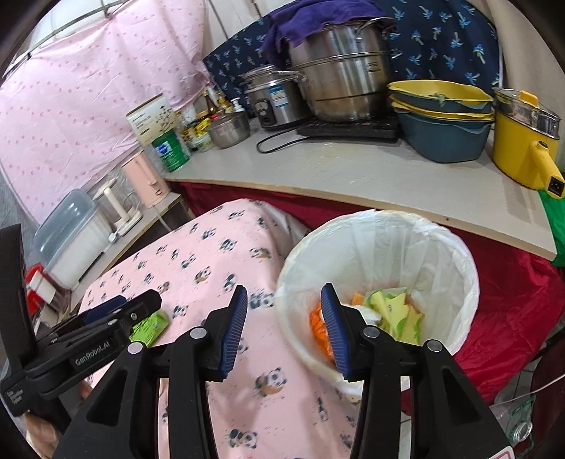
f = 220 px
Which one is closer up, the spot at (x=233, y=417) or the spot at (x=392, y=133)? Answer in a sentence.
Between the spot at (x=233, y=417) and the spot at (x=392, y=133), the one that comes first in depth is the spot at (x=233, y=417).
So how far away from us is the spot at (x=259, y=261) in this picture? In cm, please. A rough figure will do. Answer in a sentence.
The camera sees the spot at (x=259, y=261) at a depth of 33 cm.
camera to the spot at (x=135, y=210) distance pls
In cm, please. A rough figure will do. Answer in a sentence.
In this image, the depth of the spot at (x=135, y=210) is roughly 81 cm.
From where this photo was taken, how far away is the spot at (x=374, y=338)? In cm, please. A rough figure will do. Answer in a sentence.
The spot at (x=374, y=338) appears at a camera distance of 7 cm.
